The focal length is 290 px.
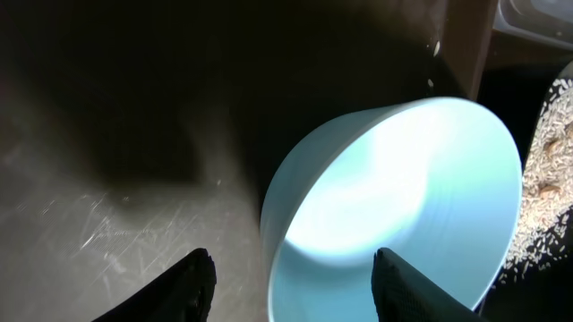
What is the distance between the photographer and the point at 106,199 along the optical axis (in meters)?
0.107

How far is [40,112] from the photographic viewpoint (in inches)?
3.64

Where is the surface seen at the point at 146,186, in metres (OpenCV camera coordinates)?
(-0.055, 0.010, 0.111)

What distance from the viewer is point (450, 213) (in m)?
0.149

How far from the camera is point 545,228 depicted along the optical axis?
233 millimetres

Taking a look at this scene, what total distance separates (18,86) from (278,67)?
8.5 centimetres

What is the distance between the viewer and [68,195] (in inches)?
4.02

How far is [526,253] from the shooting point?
0.235m

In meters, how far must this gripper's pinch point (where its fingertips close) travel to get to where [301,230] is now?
0.046

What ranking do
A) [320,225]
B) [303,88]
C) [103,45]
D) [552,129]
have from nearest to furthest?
[103,45]
[303,88]
[320,225]
[552,129]

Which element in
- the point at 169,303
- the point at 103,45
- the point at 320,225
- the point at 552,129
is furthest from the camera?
the point at 552,129

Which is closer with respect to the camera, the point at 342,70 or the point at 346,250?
the point at 342,70

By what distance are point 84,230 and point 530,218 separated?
279 mm

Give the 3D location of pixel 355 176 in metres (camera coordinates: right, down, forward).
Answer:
(0.033, 0.007, 0.143)

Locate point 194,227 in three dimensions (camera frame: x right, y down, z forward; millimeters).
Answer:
(-40, 28, 123)

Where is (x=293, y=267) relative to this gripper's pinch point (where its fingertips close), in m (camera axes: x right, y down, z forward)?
(0.003, 0.016, 0.040)

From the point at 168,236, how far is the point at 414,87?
133 millimetres

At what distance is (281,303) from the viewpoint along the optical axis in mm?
109

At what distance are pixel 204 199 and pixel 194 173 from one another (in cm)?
1.2

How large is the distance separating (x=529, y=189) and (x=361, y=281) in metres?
0.149

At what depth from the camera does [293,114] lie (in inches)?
4.93

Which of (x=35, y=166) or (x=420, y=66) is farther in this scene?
(x=420, y=66)

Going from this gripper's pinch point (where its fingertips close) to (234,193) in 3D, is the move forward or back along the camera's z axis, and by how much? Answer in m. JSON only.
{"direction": "forward", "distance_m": 0.030}

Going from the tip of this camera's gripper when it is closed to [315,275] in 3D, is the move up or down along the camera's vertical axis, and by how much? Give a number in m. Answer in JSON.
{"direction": "down", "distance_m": 0.022}

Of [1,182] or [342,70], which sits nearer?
[1,182]

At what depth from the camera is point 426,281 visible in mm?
71
